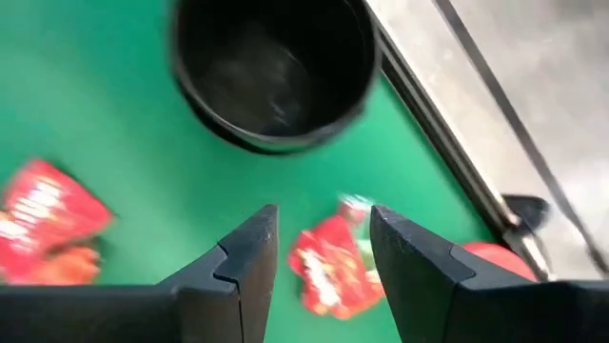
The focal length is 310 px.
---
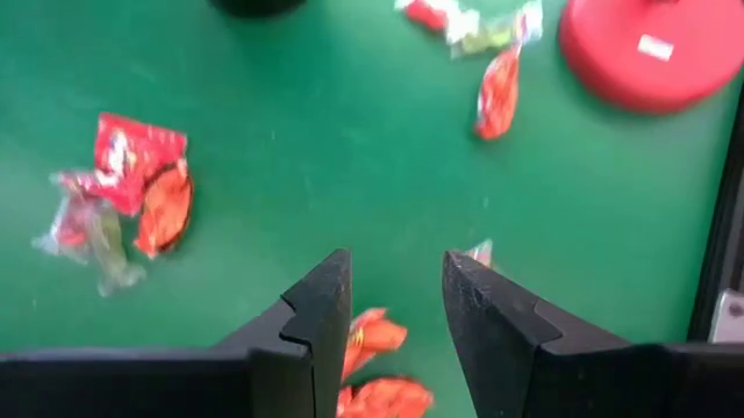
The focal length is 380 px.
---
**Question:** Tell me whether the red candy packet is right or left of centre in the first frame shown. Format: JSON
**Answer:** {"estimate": "left"}

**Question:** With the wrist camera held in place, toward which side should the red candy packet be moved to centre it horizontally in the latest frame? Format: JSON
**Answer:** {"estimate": "left"}

